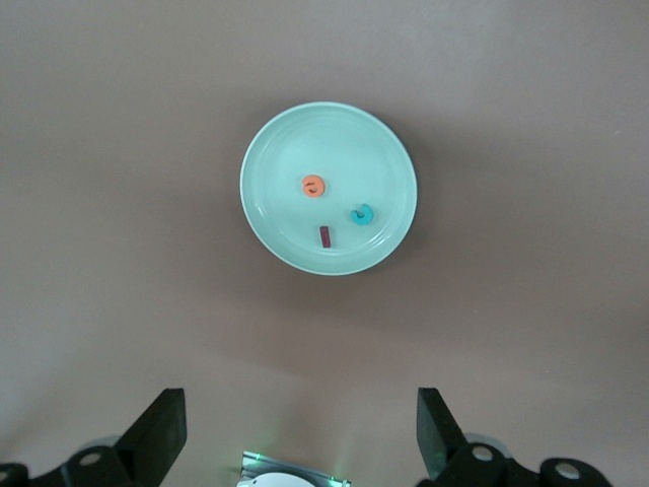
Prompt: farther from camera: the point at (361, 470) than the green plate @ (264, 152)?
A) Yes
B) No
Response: A) Yes

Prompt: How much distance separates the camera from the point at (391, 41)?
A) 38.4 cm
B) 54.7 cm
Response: A) 38.4 cm

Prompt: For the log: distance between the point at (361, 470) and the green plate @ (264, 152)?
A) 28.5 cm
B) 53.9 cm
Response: B) 53.9 cm

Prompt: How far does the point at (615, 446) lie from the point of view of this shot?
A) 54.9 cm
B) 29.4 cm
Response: A) 54.9 cm

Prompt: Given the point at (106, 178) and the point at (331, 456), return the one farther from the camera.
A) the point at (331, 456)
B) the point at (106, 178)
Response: A) the point at (331, 456)

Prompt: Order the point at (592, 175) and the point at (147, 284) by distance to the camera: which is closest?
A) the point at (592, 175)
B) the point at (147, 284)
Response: A) the point at (592, 175)

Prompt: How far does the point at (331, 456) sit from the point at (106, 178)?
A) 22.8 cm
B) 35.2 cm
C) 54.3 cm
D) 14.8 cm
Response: C) 54.3 cm

